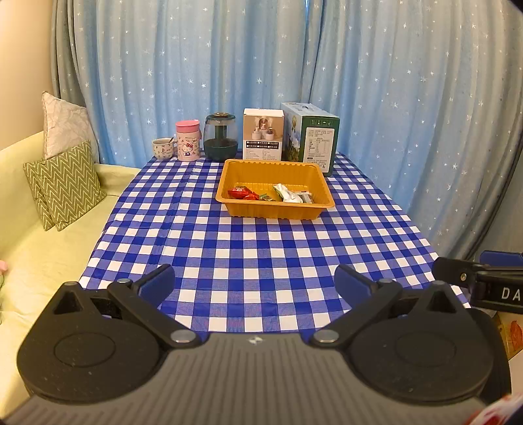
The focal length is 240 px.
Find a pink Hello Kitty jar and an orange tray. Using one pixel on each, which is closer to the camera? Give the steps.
Pink Hello Kitty jar: at (188, 130), depth ≈ 81.5 cm
Orange tray: at (258, 176), depth ≈ 71.3 cm
Compare the depths: 71.3 < 81.5
Answer: orange tray
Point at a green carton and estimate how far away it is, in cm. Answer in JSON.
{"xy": [311, 128], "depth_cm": 70.1}
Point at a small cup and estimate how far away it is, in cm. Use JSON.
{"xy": [162, 146], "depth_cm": 83.9}
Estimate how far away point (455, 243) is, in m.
1.068
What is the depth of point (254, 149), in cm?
81.7
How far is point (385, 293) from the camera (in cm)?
7.9
